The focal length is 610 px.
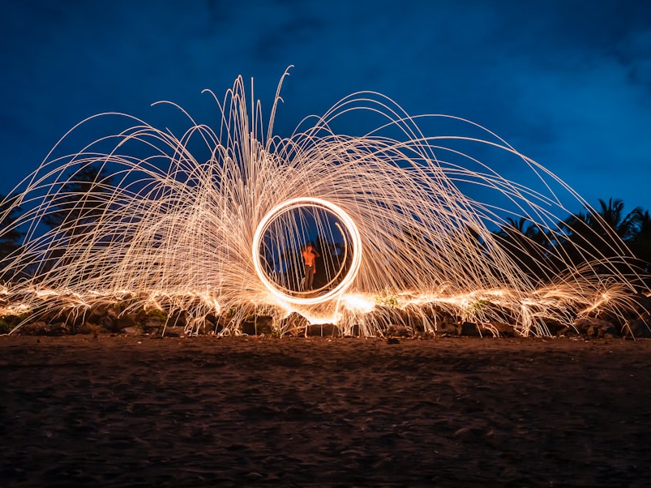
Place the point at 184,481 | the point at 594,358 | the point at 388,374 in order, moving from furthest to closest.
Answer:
the point at 594,358 → the point at 388,374 → the point at 184,481

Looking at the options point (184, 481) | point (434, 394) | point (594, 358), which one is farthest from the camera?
point (594, 358)

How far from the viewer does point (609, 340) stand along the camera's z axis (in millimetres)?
9336

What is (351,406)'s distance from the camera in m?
4.16

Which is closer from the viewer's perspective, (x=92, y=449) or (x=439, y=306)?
(x=92, y=449)

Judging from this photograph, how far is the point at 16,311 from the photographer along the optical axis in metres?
11.0

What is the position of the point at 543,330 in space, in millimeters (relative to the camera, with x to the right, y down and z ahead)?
(3638, 1440, 10433)

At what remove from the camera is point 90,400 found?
4.26 m

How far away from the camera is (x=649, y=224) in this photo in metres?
24.7

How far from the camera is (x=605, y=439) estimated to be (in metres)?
3.32

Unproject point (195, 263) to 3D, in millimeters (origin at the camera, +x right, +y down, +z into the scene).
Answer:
(-2325, 341, 10948)

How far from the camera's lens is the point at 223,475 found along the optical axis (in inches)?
105

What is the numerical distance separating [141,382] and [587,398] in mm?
3449

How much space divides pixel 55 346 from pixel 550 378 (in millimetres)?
5935

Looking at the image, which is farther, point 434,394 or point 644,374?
point 644,374

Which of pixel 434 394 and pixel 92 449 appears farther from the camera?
pixel 434 394

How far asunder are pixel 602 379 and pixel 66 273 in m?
9.96

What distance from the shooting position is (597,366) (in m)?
6.31

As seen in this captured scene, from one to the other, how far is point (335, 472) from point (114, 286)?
32.4 ft

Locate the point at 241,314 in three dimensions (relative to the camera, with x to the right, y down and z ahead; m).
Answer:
(-1.42, 1.20, 10.42)

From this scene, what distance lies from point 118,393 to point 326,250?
13661 mm

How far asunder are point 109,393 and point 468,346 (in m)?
5.18

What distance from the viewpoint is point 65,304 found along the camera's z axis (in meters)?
11.1
